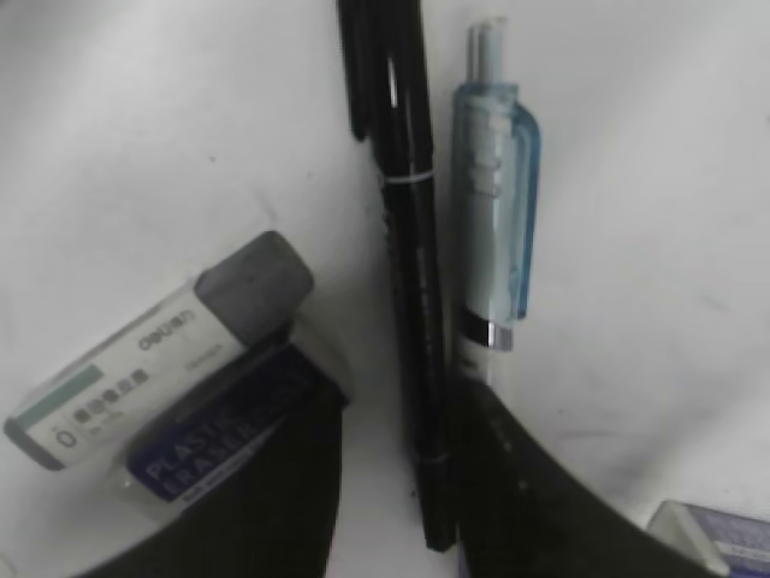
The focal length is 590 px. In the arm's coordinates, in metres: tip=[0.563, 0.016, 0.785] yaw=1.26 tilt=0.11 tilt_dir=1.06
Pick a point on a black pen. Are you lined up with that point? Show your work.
Black pen: at (409, 302)
Going straight down, the gripper lands at: (392, 406)
Gap right in the picture: about 0.002 m
Gap up in the picture: about 0.029 m
Picture right, in the arm's axes = (cos(yaw), sin(yaw)) = (cos(1.26), sin(1.26)) = (0.306, 0.952)
Picture up, in the arm's axes = (-sin(yaw), cos(yaw)) = (-0.952, 0.306)
Move = gap right * picture right + gap up * picture up = 0.002 * (0.306, 0.952) + 0.029 * (-0.952, 0.306) = (-0.027, 0.011) m
New position = tip + move = (0.563, 0.016) + (-0.027, 0.011) = (0.536, 0.027) m
Distance to move = sqrt((-0.027)^2 + 0.011^2) = 0.029 m
Lined up (within 0.02 m)? 0.029 >= 0.02, so no
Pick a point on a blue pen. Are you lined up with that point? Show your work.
Blue pen: at (493, 230)
Going straight down, the gripper lands at: (392, 406)
Gap right in the picture: about 0.018 m
Gap up in the picture: about 0.042 m
Picture right, in the arm's axes = (cos(yaw), sin(yaw)) = (cos(1.26), sin(1.26)) = (0.306, 0.952)
Picture up, in the arm's axes = (-sin(yaw), cos(yaw)) = (-0.952, 0.306)
Move = gap right * picture right + gap up * picture up = 0.018 * (0.306, 0.952) + 0.042 * (-0.952, 0.306) = (-0.034, 0.030) m
New position = tip + move = (0.563, 0.016) + (-0.034, 0.030) = (0.529, 0.046) m
Distance to move = sqrt((-0.034)^2 + 0.030^2) = 0.045 m
Lined up (within 0.02 m)? 0.045 >= 0.02, so no
